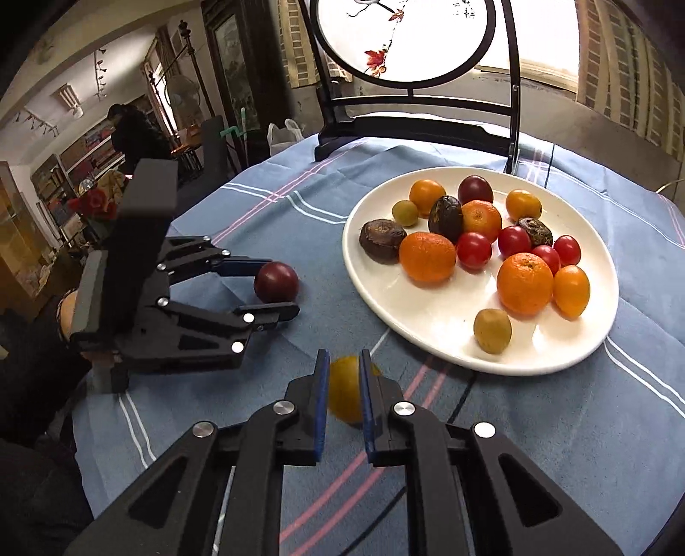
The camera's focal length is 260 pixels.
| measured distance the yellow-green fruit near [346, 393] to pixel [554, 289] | 0.169 m |
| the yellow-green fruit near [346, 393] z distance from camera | 0.130 m |
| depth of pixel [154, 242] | 0.095 m |
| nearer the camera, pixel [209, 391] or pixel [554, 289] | Pixel [554, 289] |
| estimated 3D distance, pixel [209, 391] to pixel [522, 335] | 0.243 m |
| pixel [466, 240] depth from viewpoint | 0.193 m |
